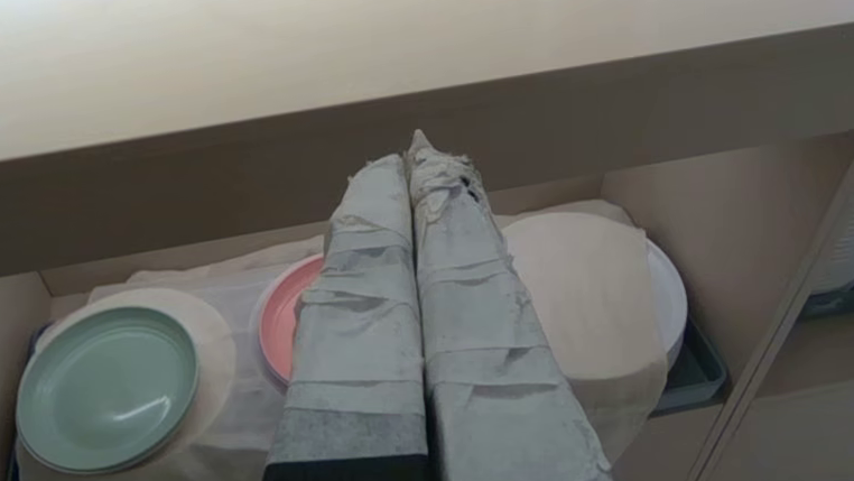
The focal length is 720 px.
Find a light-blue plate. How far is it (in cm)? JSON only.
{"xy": [109, 379], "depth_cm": 77.3}
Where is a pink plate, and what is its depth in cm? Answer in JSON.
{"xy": [279, 301], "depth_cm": 82.4}
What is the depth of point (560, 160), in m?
0.484
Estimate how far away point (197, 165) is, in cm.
42.7
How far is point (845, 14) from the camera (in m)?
0.451
